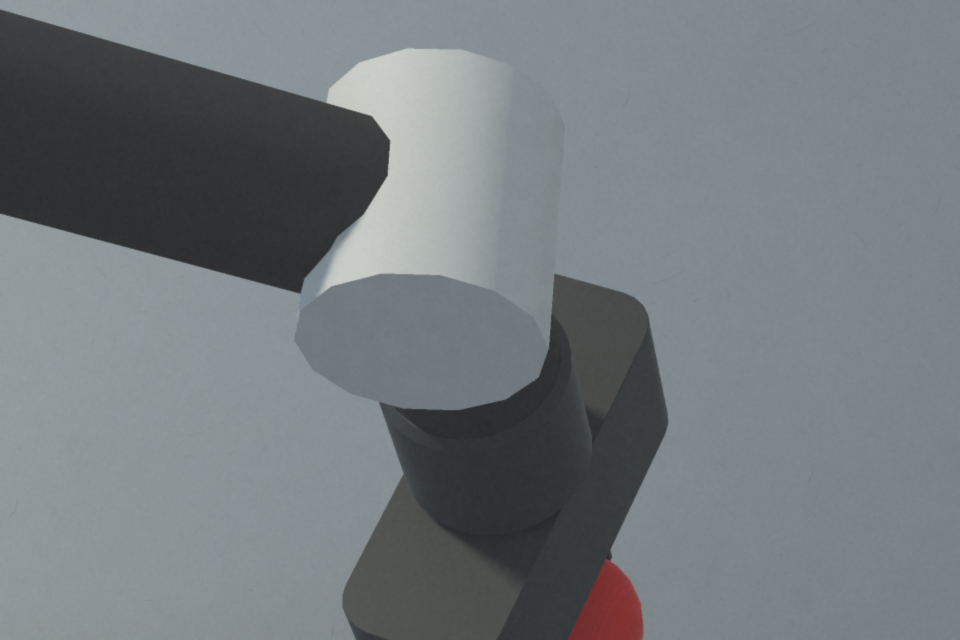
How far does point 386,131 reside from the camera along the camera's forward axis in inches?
32.73

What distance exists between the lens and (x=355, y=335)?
2.724ft

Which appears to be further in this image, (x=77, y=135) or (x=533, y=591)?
(x=533, y=591)

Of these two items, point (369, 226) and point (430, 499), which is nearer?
point (369, 226)

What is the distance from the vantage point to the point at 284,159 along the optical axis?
0.813 m

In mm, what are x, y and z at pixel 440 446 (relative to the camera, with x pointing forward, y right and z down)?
(896, -12, 39)

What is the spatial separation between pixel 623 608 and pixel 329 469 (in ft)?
0.847

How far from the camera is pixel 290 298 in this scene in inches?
51.39

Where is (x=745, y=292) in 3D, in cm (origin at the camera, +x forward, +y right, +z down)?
(129.5, 11.8, -1.2)

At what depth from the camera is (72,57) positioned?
80.1cm

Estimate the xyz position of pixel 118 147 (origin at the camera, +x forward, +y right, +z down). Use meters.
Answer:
(0.798, -0.099, -0.047)

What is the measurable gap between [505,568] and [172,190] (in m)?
0.194

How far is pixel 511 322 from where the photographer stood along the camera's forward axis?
818 mm

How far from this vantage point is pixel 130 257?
132.2cm

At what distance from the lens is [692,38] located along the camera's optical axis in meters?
1.375

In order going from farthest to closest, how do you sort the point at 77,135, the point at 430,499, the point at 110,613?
the point at 110,613 > the point at 430,499 > the point at 77,135

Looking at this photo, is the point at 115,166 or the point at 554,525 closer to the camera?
the point at 115,166

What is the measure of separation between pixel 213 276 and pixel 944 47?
36.0 centimetres

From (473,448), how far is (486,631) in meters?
0.064

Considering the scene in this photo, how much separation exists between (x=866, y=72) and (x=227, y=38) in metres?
0.304

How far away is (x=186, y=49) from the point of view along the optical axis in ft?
4.551

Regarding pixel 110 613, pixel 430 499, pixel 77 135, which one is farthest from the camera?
pixel 110 613

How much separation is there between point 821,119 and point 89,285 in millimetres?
345
